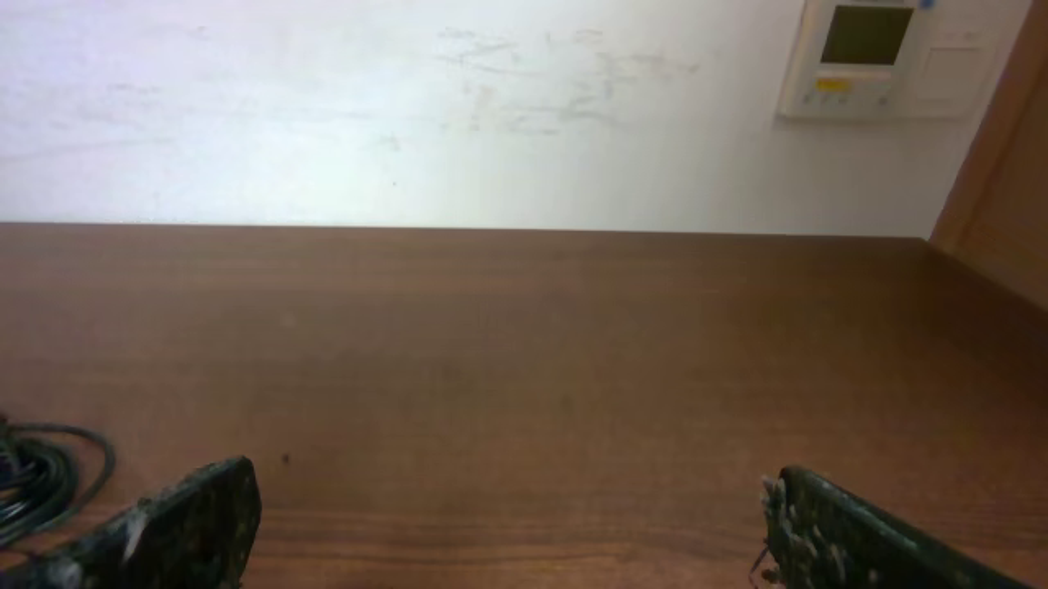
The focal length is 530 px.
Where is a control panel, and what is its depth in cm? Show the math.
Position in the image: (878, 48)
Edge pixels: (791, 59), (993, 59)
Size in the image = 993 - 791 = 202 px
Physical size ~ 21.5 cm
Distance from the camera = focal length * physical size / size in the image = 530 * 21.5 / 202 = 56.4 cm
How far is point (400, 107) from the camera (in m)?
0.551
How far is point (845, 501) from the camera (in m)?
0.076
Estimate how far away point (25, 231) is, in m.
0.569
